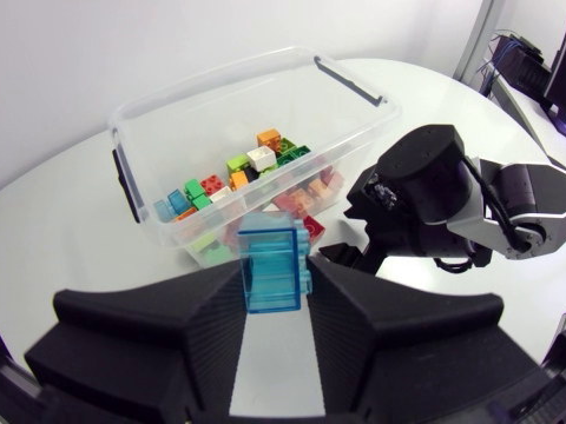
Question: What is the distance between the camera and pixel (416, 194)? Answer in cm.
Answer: It's about 17.3 cm away.

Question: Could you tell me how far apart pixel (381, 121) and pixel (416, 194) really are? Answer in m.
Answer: Close to 0.111 m.

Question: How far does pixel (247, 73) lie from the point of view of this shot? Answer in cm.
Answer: Around 31.9 cm.

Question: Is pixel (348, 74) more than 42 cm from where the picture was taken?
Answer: no

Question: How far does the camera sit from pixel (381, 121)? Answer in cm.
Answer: I'd say 25.0 cm.

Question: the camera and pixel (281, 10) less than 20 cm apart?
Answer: no

